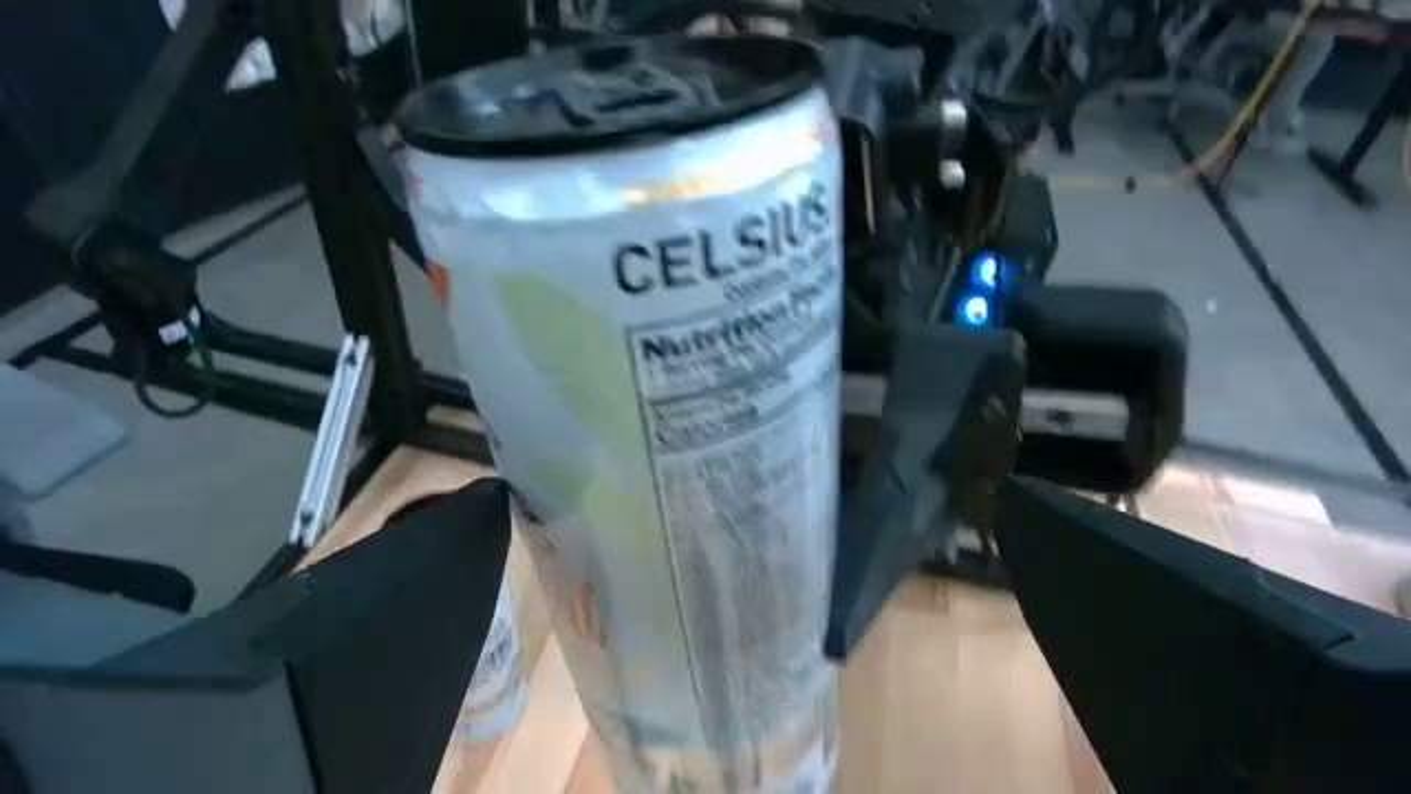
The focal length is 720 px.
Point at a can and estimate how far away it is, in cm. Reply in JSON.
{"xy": [625, 162], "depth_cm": 7.7}
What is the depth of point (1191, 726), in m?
0.071
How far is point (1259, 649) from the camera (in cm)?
6.3
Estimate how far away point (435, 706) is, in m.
0.084
